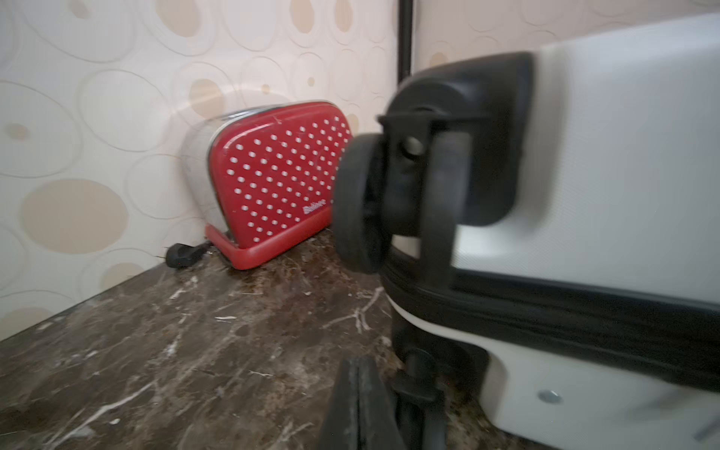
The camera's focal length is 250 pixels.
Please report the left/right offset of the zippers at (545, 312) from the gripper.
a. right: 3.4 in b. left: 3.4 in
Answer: a
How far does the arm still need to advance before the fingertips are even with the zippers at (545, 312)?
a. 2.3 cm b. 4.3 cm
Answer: a
